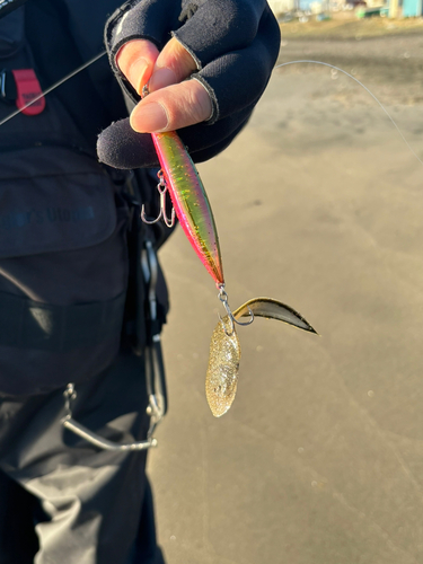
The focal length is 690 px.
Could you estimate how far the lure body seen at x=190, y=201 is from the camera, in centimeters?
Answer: roughly 32.7 centimeters
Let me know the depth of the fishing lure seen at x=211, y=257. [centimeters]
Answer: roughly 32.4 centimeters
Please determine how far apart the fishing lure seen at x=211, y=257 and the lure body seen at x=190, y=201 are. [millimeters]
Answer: roughly 29 millimeters
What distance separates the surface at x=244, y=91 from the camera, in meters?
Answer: roughly 0.362 meters
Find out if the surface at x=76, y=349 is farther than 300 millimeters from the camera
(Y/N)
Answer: Y
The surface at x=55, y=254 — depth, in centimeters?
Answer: roughly 46.4 centimeters
